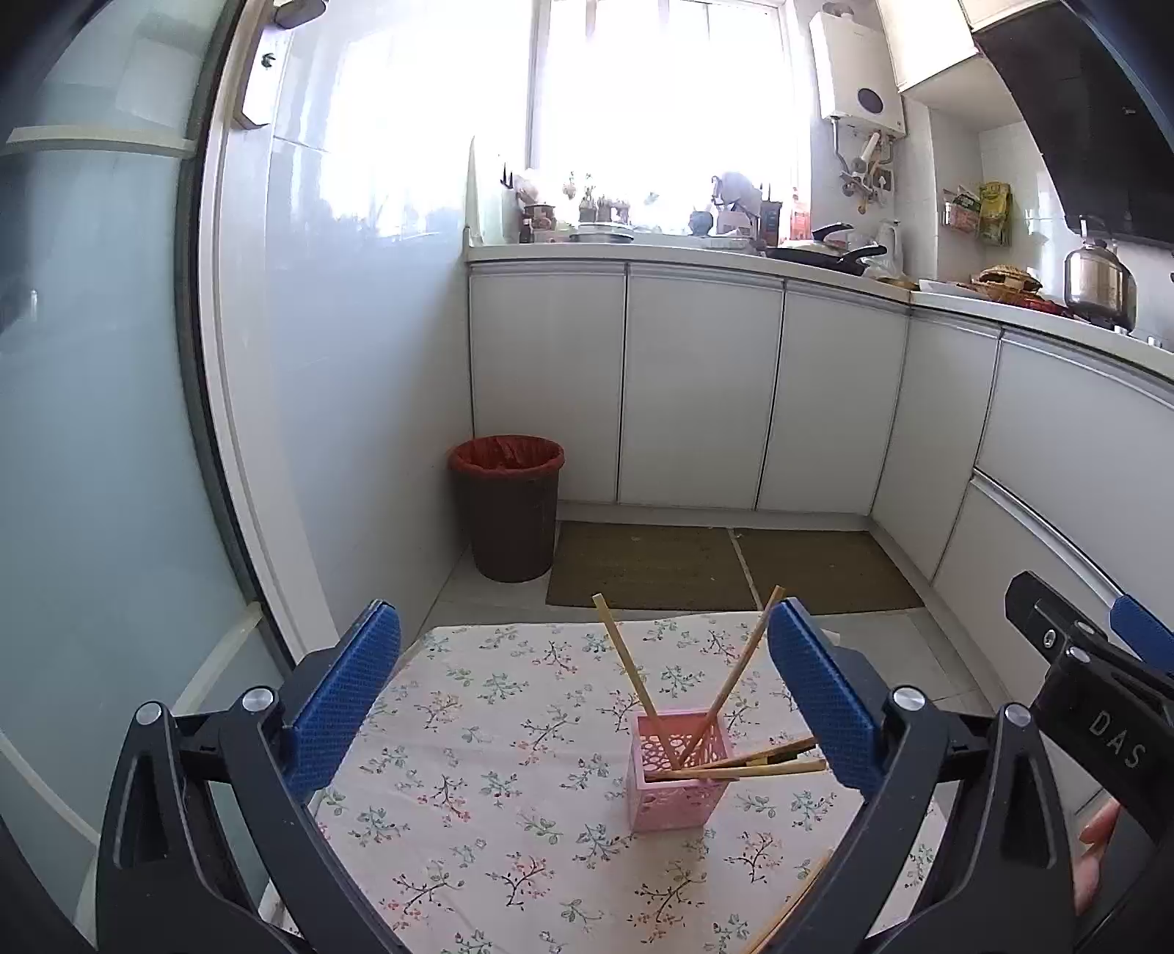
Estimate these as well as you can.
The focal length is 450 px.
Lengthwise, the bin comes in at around 15 inches.
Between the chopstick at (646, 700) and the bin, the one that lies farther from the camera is the bin.
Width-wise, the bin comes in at 9 inches.
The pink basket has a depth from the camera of 11 inches.
